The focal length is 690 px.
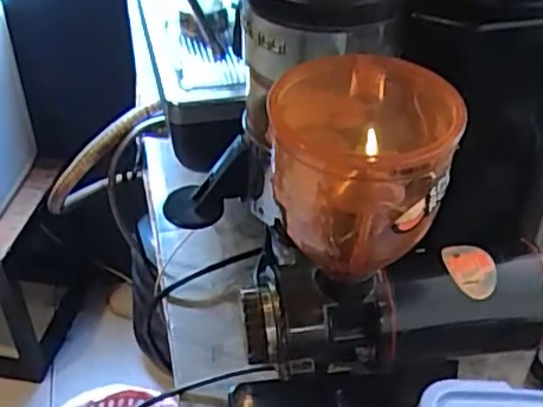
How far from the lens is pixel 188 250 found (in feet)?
2.609

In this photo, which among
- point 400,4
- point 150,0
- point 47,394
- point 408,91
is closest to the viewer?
point 408,91

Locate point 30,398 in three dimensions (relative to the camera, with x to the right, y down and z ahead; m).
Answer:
(-0.607, 0.489, 1.696)

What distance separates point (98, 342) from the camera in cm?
179.3

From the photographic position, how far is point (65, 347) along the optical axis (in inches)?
69.53

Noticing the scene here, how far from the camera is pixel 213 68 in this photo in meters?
0.788

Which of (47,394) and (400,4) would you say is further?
(47,394)

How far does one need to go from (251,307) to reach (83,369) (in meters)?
1.408

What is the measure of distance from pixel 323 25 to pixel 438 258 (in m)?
0.178

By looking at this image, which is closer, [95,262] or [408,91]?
[408,91]

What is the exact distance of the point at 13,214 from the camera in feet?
4.958

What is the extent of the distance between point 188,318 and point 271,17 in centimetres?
35.0

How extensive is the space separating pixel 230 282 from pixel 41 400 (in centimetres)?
115.2

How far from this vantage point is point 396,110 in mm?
430

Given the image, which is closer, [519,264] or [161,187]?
[519,264]

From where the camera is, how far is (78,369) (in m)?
1.737

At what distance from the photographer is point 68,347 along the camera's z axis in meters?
1.768

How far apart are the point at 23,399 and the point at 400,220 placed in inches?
61.91

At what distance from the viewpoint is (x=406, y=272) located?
0.487 m

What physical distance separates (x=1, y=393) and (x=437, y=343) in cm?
150.6

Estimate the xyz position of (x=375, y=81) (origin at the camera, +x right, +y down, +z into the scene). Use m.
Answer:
(0.053, -0.063, 0.357)

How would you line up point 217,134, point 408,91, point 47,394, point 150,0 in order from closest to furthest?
1. point 408,91
2. point 217,134
3. point 150,0
4. point 47,394

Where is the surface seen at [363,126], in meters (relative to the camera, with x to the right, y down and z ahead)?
(0.059, -0.050, 0.446)
